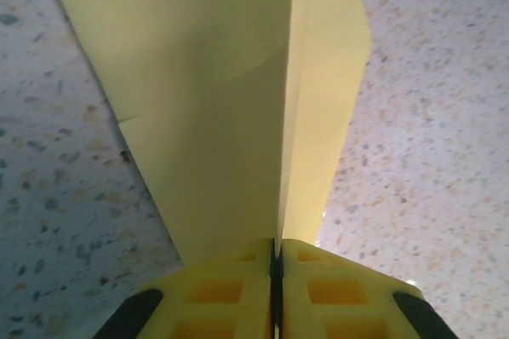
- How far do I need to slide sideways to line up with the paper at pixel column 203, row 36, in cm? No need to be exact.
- left 2 centimetres
